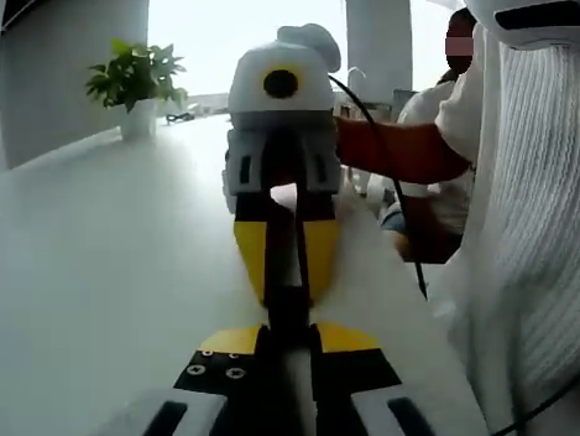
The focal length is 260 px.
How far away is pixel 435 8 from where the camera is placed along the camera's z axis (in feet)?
5.142

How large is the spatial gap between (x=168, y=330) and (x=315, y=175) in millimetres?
141

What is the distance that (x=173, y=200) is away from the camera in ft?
0.978

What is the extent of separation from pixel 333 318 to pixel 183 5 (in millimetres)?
2600

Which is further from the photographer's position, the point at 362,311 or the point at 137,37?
the point at 137,37

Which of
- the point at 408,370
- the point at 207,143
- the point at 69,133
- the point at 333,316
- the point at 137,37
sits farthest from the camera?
the point at 69,133

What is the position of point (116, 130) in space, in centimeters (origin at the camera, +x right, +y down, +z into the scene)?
(-86.3, -42.7, 105.0)

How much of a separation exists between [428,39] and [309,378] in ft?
8.739

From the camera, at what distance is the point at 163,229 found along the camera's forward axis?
23.6 centimetres

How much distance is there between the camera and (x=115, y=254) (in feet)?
0.635

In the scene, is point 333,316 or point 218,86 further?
point 218,86

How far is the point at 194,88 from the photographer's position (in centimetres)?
198.6

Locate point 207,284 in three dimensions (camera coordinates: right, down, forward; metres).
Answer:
(-0.057, 0.046, 0.172)

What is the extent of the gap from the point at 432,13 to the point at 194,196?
2682 mm

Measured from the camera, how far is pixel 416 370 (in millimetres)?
109

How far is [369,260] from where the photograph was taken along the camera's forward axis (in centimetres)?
19.7

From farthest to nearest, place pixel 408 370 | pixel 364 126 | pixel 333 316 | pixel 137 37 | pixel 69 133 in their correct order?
pixel 69 133, pixel 137 37, pixel 364 126, pixel 333 316, pixel 408 370

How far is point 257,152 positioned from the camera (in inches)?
7.59

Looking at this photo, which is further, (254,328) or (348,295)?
(348,295)

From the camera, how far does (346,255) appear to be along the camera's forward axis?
7.97 inches

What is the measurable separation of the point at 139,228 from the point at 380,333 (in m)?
0.235

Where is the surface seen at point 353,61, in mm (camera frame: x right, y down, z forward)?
(544, -1303, 1879)

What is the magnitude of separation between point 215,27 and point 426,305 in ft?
7.951
